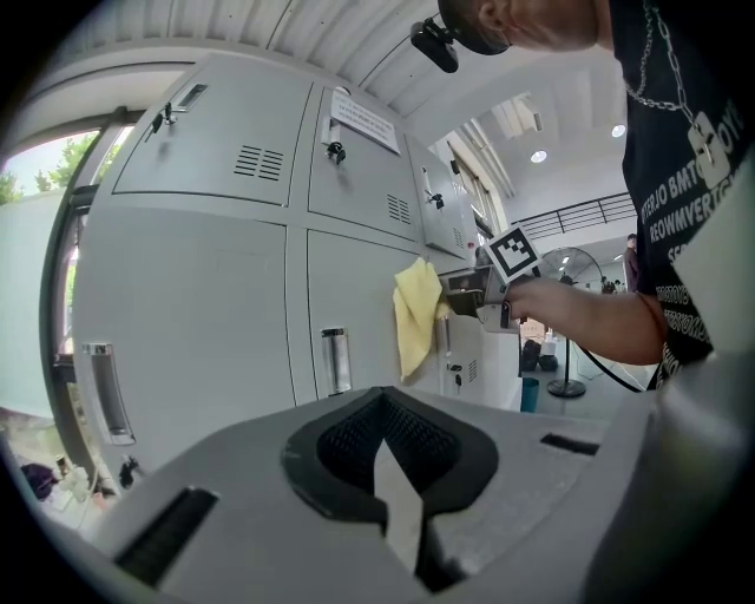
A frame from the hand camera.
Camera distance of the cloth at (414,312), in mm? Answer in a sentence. The depth of the cloth at (414,312) is 278 mm.
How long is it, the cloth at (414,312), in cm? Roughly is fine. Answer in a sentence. The estimate for the length of the cloth at (414,312) is 17 cm.
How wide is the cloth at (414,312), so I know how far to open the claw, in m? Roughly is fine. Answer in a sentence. To grasp the cloth at (414,312), the gripper must open about 0.09 m.
